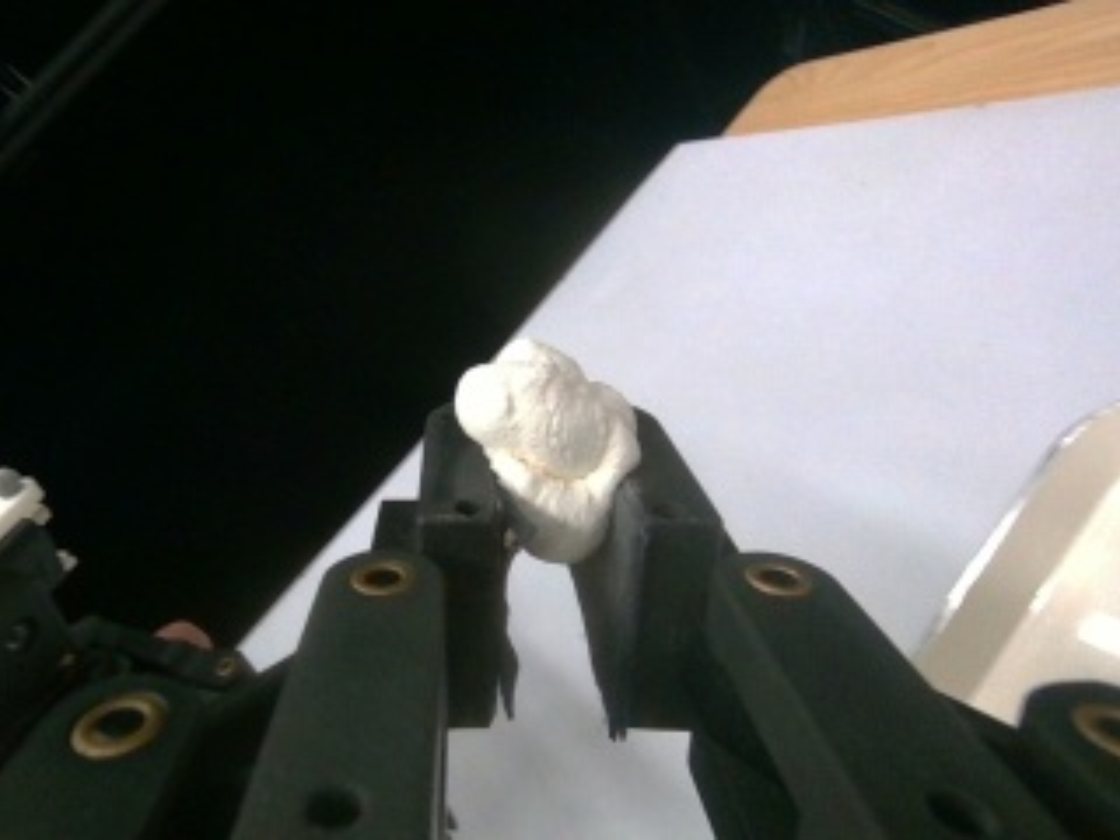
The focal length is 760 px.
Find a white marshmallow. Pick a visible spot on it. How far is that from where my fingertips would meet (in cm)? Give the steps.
Where the fingertips would meet: pixel (520, 464), depth ≈ 11.2 cm
White marshmallow: pixel (547, 421), depth ≈ 9.1 cm
Ahead = object depth - fingertip depth = 9.1 - 11.2 = -2.1 cm
Right of the fingertips ≈ 0.2 cm
Down from the fingertips ≈ -0.6 cm
Distance = √(ahead² + right² + down²) = √((-2.1)² + 0.2² + (-0.6)²) = 2.2 cm
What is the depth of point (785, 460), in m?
0.281
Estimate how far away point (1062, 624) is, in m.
0.187
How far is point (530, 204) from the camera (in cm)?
108.7
